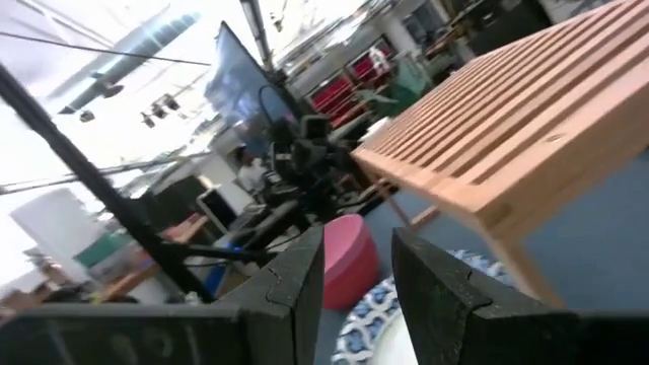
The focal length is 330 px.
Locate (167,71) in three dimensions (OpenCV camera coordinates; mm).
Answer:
(-1971, -1381, 3919)

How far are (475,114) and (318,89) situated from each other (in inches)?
162.07

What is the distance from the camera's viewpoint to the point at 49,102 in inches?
129.86

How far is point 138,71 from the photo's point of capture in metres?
3.666

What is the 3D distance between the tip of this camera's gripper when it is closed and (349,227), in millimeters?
437

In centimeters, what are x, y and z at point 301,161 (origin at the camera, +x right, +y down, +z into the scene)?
(-5.5, -4.5, 60.9)

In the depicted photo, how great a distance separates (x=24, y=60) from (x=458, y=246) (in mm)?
3869

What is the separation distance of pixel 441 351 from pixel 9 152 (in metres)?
4.071

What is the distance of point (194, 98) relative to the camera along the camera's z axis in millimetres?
4019

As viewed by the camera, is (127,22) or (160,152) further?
(160,152)

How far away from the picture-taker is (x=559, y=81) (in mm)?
212

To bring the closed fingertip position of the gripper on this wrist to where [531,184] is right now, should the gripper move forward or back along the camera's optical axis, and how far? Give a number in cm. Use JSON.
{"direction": "forward", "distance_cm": 4.5}

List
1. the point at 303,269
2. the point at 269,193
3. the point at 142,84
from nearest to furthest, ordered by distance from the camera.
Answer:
1. the point at 303,269
2. the point at 269,193
3. the point at 142,84

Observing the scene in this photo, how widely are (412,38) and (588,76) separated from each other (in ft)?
14.456

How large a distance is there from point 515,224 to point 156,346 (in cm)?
16.2

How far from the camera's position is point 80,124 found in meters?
3.723

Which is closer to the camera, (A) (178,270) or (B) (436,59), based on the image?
(A) (178,270)

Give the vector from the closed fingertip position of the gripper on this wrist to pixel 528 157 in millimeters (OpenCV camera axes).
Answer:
(88, -33, 54)

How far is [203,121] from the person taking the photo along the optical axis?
4.076m

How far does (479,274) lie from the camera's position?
0.071 metres

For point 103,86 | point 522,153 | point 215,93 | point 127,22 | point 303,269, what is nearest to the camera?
point 303,269

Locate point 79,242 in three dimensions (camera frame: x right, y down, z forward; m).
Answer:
(-2.153, 0.484, 2.767)

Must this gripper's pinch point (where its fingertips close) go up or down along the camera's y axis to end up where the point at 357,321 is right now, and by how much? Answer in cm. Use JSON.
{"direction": "down", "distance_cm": 13.2}

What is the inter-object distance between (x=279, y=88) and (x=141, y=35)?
305.5 centimetres

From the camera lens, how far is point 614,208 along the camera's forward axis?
0.332m

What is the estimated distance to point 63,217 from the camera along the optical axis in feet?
9.045

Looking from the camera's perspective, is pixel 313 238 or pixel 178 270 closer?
pixel 313 238
